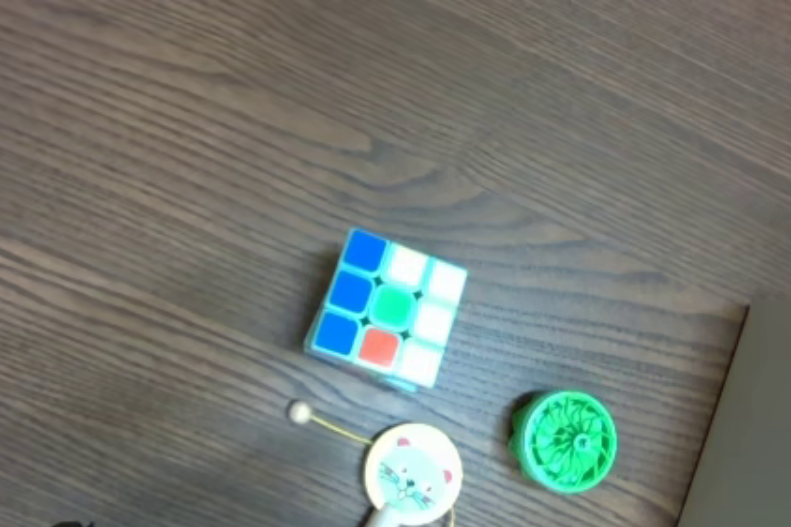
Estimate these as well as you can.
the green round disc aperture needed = 0.055 m
